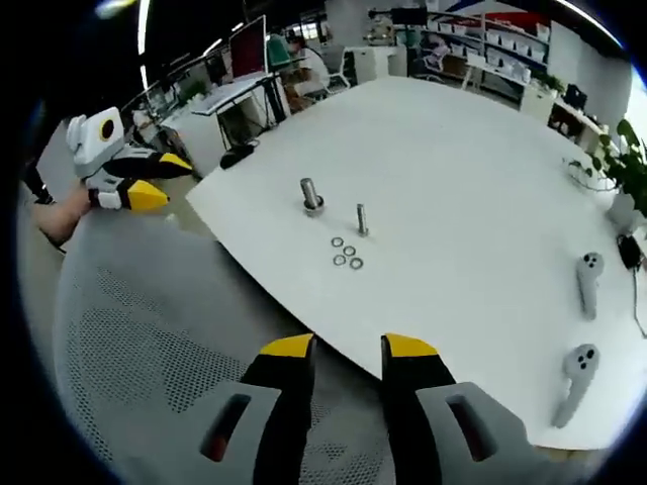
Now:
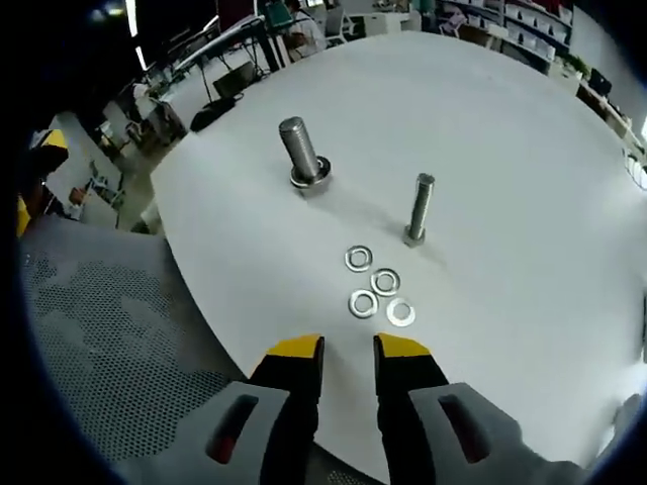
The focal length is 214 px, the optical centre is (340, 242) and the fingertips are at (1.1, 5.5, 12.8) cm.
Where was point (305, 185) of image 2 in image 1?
[311, 210]
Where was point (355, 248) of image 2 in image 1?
[335, 238]
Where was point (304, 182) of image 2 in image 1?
[311, 209]
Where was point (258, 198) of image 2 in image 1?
[282, 217]
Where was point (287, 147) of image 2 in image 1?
[304, 192]
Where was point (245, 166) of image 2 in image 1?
[270, 198]
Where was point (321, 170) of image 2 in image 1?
[319, 203]
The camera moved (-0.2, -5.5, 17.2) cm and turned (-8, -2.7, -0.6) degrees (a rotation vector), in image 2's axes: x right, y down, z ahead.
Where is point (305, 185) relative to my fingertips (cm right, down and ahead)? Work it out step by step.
Same point in image 1: (311, 210)
Lens distortion: small
Corrected for the turn = (311, 210) rotated by (8, 2.7, 0.6) degrees = (321, 179)
Shift in x = 321 - 305 = 16 px
Pixels from centre = 321 - 340 = -19 px
Depth = (focal length * move right - pixels from centre * move ahead) / shift = (214 * (-0.2) - (-19) * 17.2) / 16 = (-42.8 - (-326.8)) / 16 = 284 / 16 = 17.8 cm
Right of the camera: about -3.0 cm
Down from the camera: about -4.9 cm
From the fingertips = (right, down, depth) - fingertips = (-3.0, -4.9, 17.8) - (1.1, 5.5, 12.8) = (-4.1, -10.4, 5.0) cm
Between the fingers? no
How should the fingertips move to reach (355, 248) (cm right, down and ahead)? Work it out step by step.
Same point in image 1: (335, 238)
Lens distortion: small
Corrected for the turn = (335, 238) rotated by (8, 2.7, 0.6) degrees = (345, 208)
Shift in y = 208 - 248 = -40 px
Pixels from centre = 208 - 242 = -34 px
Depth = (focal length * move down - pixels from centre * move ahead) / shift = (214 * (-5.5) - (-34) * 17.2) / (-40) = (-1177 - (-584.8)) / (-40) = -592.2 / (-40) = 14.8 cm
Right of the camera = (x - centre x) * depth / focal length = (355 - 340) * 14.8 / 214 = 1.0 cm
Down from the camera = (y - centre y) * depth / focal length = (248 - 242) * 14.8 / 214 = 0.4 cm
From the fingertips = (right, down, depth) - fingertips = (1.0, 0.4, 14.8) - (1.1, 5.5, 12.8) = (-0.1, -5.1, 2.0) cm
Between the fingers? no
